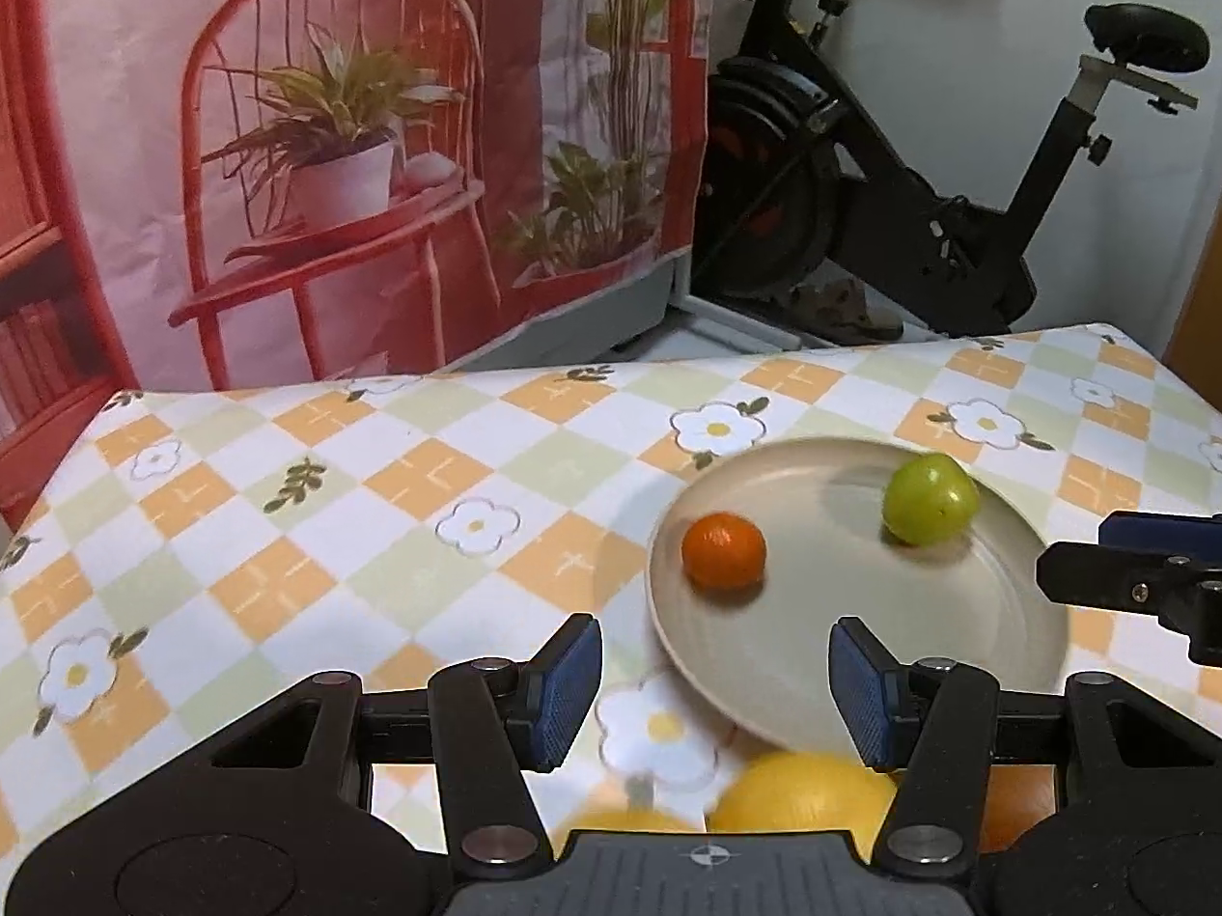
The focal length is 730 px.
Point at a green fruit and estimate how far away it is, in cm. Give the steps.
Position in the image: (931, 499)
Edge pixels: (895, 536), (963, 468)
Size in the image = √((963 - 895)² + (536 - 468)²) = 96 px
True size ≈ 4.8 cm
Depth = focal length · true size / size in the image = 730 · 4.8 / 96 = 36.5 cm
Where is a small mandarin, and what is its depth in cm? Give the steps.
Position in the image: (723, 547)
Edge pixels: (680, 551), (765, 551)
Size in the image = 765 - 680 = 85 px
True size ≈ 3.8 cm
Depth = focal length · true size / size in the image = 730 · 3.8 / 85 = 32.6 cm
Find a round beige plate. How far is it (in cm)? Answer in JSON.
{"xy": [964, 599], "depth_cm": 33.6}
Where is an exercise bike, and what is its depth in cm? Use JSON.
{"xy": [782, 208], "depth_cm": 132.9}
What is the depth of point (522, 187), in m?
0.966
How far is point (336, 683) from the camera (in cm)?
9.1
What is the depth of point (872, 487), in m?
0.389
